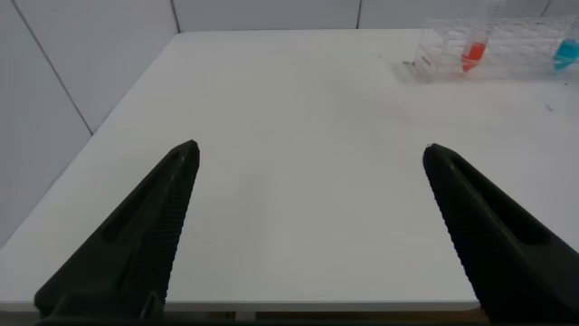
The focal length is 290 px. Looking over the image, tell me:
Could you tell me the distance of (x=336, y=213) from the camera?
0.924 feet

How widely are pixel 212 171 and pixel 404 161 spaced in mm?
217

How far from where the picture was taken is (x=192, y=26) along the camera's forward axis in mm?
638

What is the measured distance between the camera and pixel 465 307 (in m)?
0.220

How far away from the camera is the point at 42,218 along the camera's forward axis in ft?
0.934

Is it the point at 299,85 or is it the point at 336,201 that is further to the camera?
the point at 299,85

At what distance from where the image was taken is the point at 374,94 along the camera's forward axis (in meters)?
0.433

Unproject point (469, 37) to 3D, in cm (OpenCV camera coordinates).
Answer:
(27.6, -18.4, 42.9)

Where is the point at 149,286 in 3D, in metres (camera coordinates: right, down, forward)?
(-0.034, 0.032, 0.074)

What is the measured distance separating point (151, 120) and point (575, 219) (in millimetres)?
484

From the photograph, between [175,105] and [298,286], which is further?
[175,105]

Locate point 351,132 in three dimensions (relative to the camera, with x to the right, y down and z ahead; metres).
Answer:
(0.086, -0.037, 0.370)

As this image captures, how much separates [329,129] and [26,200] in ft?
1.106

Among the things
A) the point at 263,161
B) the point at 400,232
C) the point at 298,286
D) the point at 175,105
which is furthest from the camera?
the point at 175,105

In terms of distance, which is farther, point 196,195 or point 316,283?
point 196,195

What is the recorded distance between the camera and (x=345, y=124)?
383mm

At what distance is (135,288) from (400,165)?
30.7cm

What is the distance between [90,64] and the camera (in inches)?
14.80

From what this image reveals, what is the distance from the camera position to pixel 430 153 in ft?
0.350

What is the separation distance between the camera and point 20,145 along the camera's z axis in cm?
28.2

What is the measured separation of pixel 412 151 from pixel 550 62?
1.094 feet

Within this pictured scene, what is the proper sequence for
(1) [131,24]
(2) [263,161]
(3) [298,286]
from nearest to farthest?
(3) [298,286]
(2) [263,161]
(1) [131,24]

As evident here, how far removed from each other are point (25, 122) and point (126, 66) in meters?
0.200
